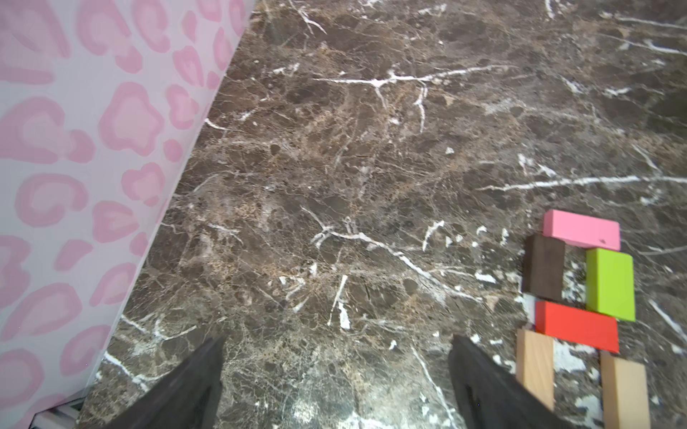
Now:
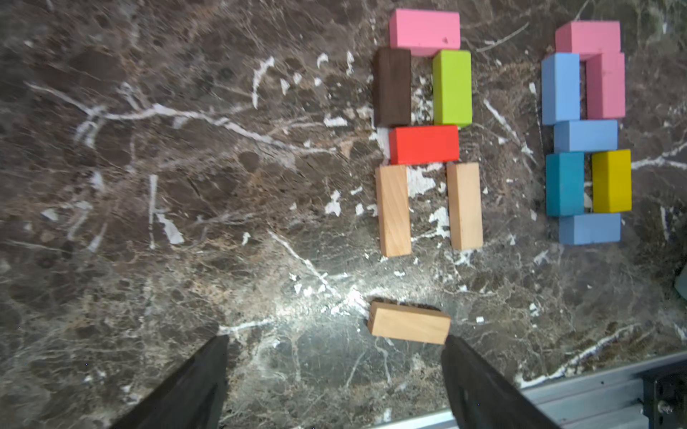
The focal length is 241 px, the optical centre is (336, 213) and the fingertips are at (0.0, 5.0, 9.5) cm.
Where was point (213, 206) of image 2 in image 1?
[376, 311]
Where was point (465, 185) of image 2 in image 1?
[627, 384]
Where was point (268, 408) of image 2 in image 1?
out of view
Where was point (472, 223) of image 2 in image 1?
out of view
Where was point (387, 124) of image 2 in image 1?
[536, 294]
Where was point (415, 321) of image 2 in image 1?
out of view
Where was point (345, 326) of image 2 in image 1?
out of view
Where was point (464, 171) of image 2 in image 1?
[625, 367]
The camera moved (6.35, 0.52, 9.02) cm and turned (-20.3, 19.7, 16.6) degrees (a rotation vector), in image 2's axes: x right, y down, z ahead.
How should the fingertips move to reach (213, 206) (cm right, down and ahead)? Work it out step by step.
In image 1: (376, 311)
Lens distortion: small
With the camera's turn undone = (376, 311) rotated by (20.3, -19.7, -16.6) degrees = (305, 218)
Shift in x = 305 - 213 = 92 px
Pixels from centre = 305 - 336 = -31 px
Depth = (focal length * move right - pixels from centre * move ahead) / shift = (241 * 6.35 - (-31) * 9.02) / 92 = (1530.35 - (-279.62)) / 92 = 1809.97 / 92 = 19.7 cm
Right of the camera = (x - centre x) * depth / focal length = (213 - 336) * 19.7 / 241 = -10.1 cm
Down from the camera = (y - centre y) * depth / focal length = (206 - 213) * 19.7 / 241 = -0.6 cm
Offset = (right, down, depth) - fingertips = (-10.1, -0.6, 19.7) - (0.0, 5.0, 9.5) = (-10.1, -5.6, 10.2) cm
Between the fingers? no
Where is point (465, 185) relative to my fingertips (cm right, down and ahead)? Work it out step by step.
In image 1: (627, 384)
Lens distortion: small, but non-square pixels can throw off triangulation
Depth by eye ~ 22.2 cm
Right of the camera ~ 12.0 cm
Down from the camera ~ -2.4 cm
Offset = (right, down, depth) - fingertips = (12.0, -2.4, 22.2) - (0.0, 5.0, 9.5) = (12.0, -7.4, 12.7) cm
Between the fingers? no
